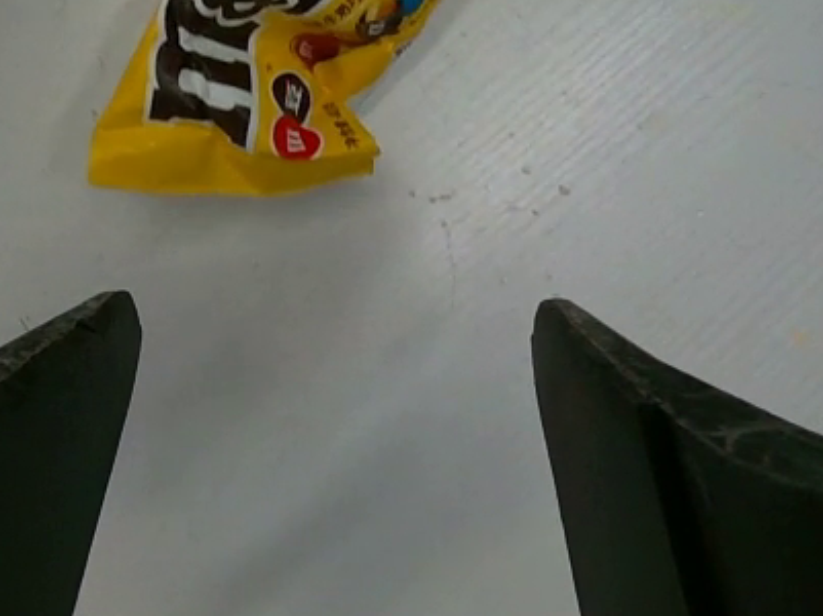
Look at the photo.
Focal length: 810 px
Prompt: How far in front of the tool tip does the yellow packet sit along the tool axis, ignoring sideways offset?
Options: 97 millimetres | 39 millimetres | 62 millimetres
Response: 62 millimetres

Prompt: Can you confirm the jaws are lined up with the yellow packet to within 10 millimetres?
Options: Yes | No
Response: No

